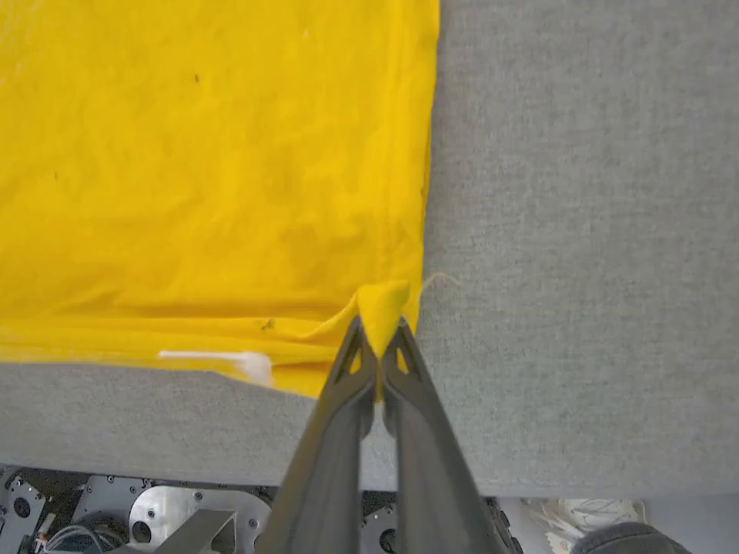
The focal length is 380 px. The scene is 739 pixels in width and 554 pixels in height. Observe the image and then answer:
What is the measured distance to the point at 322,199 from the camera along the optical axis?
0.415ft

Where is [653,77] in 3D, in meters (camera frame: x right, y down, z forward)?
(0.092, -0.065, 0.116)

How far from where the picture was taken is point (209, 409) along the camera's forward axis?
15.5cm

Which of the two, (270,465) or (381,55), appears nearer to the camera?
(381,55)

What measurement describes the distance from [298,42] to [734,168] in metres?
0.150

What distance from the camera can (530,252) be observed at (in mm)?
127

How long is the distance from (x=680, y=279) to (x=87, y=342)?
21.4 centimetres

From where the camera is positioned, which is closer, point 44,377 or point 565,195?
point 565,195

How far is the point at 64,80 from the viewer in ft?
0.451

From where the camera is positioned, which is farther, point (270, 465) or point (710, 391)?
point (270, 465)

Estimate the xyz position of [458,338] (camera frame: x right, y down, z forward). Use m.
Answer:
(0.032, 0.022, 0.136)

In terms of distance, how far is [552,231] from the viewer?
0.125 metres

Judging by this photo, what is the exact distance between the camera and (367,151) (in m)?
0.124

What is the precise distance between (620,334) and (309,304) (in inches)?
4.24

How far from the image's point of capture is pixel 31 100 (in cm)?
14.0

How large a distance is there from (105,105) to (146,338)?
86mm

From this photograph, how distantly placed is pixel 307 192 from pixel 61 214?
0.094 m

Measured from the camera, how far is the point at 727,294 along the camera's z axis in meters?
0.121

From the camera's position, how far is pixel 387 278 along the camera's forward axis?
126 mm

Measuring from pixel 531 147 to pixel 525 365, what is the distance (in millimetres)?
76

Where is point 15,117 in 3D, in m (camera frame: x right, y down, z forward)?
(-0.135, -0.061, 0.141)
